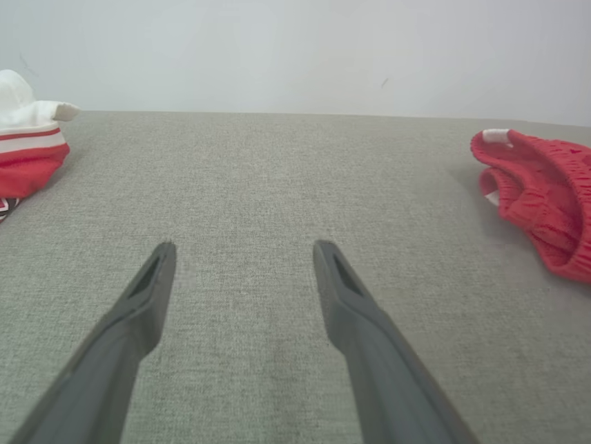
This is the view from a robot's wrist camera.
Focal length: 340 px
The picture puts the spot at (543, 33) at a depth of 60.4 cm.
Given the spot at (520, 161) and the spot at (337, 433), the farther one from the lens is the spot at (520, 161).
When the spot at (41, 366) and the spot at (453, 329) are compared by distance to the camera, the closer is the spot at (41, 366).
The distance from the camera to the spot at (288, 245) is 21.8 cm.
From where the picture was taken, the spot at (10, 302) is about 16.2 cm away.
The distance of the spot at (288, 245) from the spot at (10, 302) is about 16.8 cm.
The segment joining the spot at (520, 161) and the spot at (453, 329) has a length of 14.2 cm.
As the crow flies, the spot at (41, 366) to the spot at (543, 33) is 79.1 cm.
